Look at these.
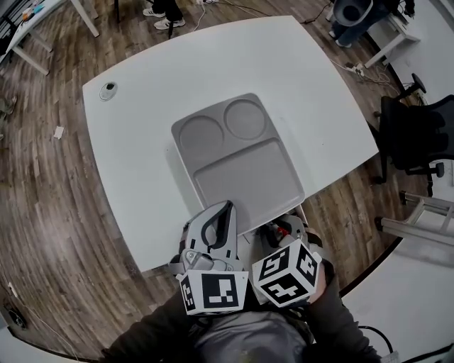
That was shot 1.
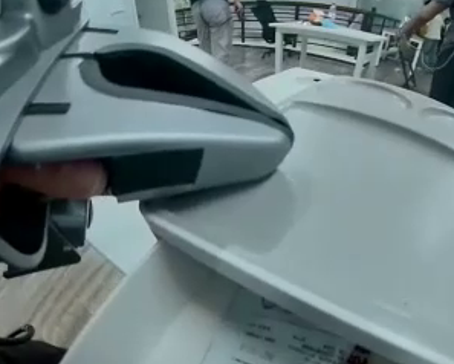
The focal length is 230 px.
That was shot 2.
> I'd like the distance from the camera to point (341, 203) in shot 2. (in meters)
0.093
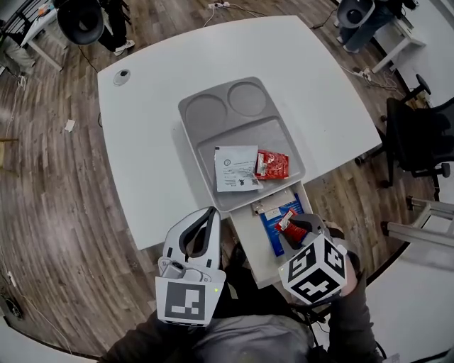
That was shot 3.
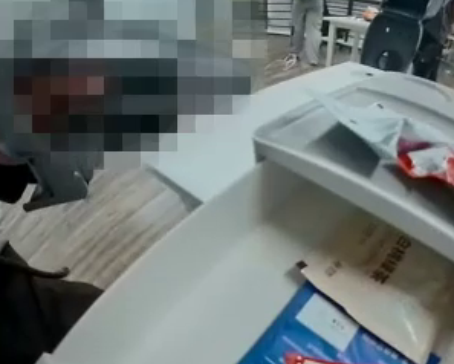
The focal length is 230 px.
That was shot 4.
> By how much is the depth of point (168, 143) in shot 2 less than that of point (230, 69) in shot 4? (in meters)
0.053
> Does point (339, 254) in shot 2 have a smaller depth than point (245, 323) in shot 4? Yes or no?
Yes
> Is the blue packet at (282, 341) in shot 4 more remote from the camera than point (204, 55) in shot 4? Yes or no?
No
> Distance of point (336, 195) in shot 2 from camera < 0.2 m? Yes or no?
Yes
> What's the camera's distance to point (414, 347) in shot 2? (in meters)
0.036
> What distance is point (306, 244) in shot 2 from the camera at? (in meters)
0.080
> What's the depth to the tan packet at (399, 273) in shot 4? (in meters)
0.114
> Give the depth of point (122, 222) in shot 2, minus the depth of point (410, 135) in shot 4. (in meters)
0.120
